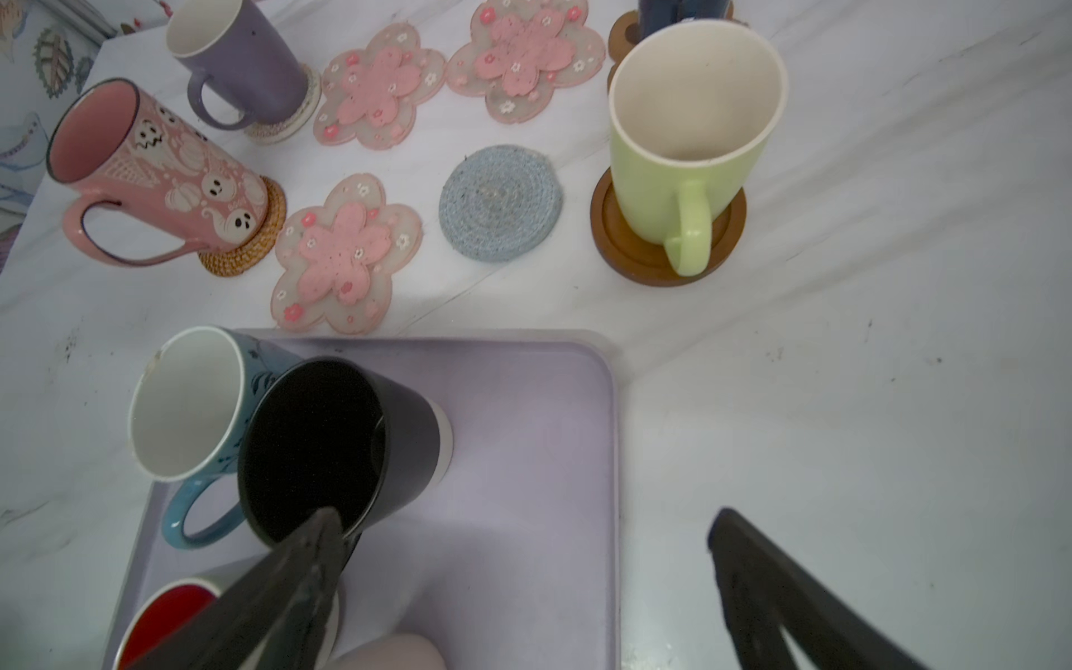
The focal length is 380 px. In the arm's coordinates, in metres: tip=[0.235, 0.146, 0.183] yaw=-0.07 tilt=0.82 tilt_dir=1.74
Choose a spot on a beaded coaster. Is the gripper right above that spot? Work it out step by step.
Beaded coaster: at (500, 199)
Where the gripper would land: (579, 481)
Gap right in the picture ~ -0.056 m
Gap up in the picture ~ 0.209 m
Picture right, in the arm's axes = (cos(yaw), sin(yaw)) = (cos(-0.07), sin(-0.07)) = (0.998, -0.070)
Picture up, in the arm's axes = (-sin(yaw), cos(yaw)) = (0.070, 0.998)
Move = gap right * picture right + gap up * picture up = -0.056 * (0.998, -0.070) + 0.209 * (0.070, 0.998) = (-0.041, 0.213) m
Goal = tip + move = (0.235, 0.146) + (-0.041, 0.213) = (0.194, 0.359) m
Length of the move = sqrt((-0.041)**2 + 0.213**2) = 0.217 m
Lined up (within 0.02 m)? 0.217 >= 0.02, so no
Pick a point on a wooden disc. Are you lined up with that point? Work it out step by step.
Wooden disc: at (638, 259)
Where the gripper would land: (579, 481)
Gap right in the picture ~ 0.051 m
Gap up in the picture ~ 0.142 m
Picture right, in the arm's axes = (cos(yaw), sin(yaw)) = (cos(-0.07), sin(-0.07)) = (0.998, -0.070)
Picture up, in the arm's axes = (-sin(yaw), cos(yaw)) = (0.070, 0.998)
Move = gap right * picture right + gap up * picture up = 0.051 * (0.998, -0.070) + 0.142 * (0.070, 0.998) = (0.061, 0.138) m
Goal = tip + move = (0.235, 0.146) + (0.061, 0.138) = (0.296, 0.284) m
Length of the move = sqrt(0.061**2 + 0.138**2) = 0.151 m
Lined up (within 0.02 m)? 0.151 >= 0.02, so no
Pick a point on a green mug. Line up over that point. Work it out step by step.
Green mug: at (701, 82)
Where the gripper would land: (579, 481)
Gap right in the picture ~ 0.089 m
Gap up in the picture ~ 0.207 m
Picture right, in the arm's axes = (cos(yaw), sin(yaw)) = (cos(-0.07), sin(-0.07)) = (0.998, -0.070)
Picture up, in the arm's axes = (-sin(yaw), cos(yaw)) = (0.070, 0.998)
Move = gap right * picture right + gap up * picture up = 0.089 * (0.998, -0.070) + 0.207 * (0.070, 0.998) = (0.103, 0.200) m
Goal = tip + move = (0.235, 0.146) + (0.103, 0.200) = (0.338, 0.346) m
Length of the move = sqrt(0.103**2 + 0.200**2) = 0.225 m
Lined up to begin with (within 0.02 m)? 0.225 >= 0.02, so no
